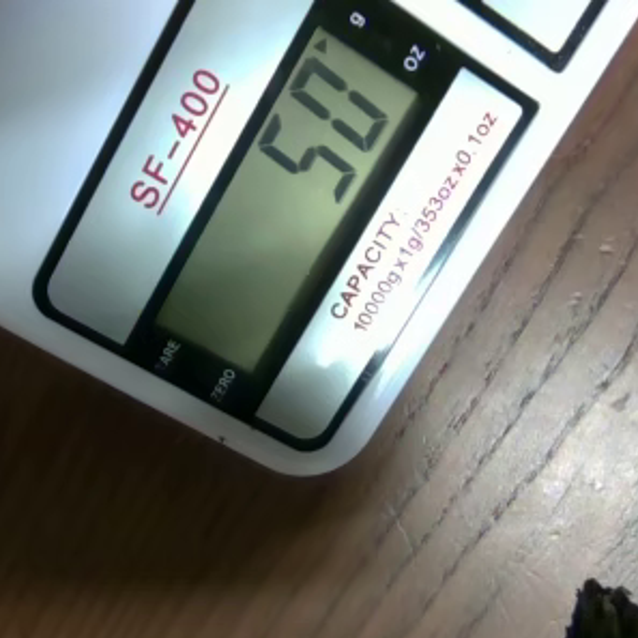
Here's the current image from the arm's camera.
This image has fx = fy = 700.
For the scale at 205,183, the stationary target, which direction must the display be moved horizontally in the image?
left
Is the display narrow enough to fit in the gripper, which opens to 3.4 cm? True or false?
True
